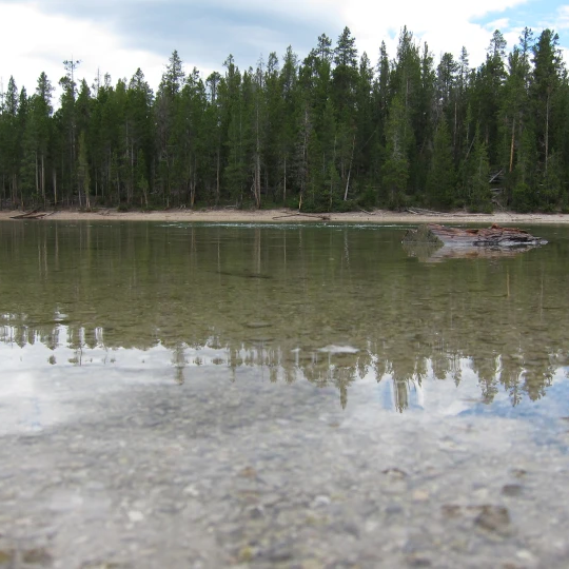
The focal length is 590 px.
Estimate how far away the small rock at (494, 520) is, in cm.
291.2
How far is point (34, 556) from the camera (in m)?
2.605
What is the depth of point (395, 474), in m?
3.365
